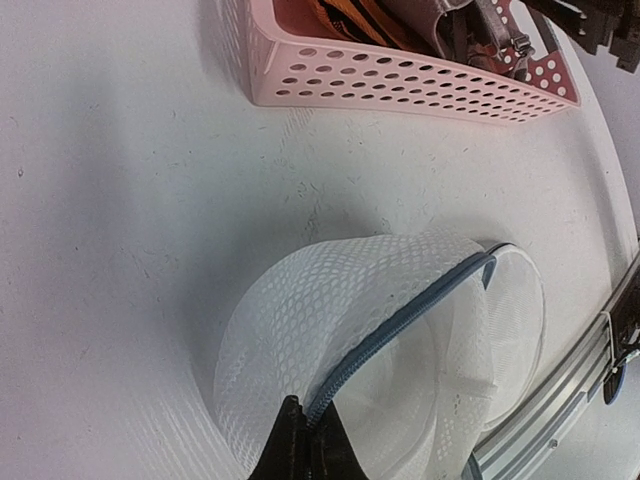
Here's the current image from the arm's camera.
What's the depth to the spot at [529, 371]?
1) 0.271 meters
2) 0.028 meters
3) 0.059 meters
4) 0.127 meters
1
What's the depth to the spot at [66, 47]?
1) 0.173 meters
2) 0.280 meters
1
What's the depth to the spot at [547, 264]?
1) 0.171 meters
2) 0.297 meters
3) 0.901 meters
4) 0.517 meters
2
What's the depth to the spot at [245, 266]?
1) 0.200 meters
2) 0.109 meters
1
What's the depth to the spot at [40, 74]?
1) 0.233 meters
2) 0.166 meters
2
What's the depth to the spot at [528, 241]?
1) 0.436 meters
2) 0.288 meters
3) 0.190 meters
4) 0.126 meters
2
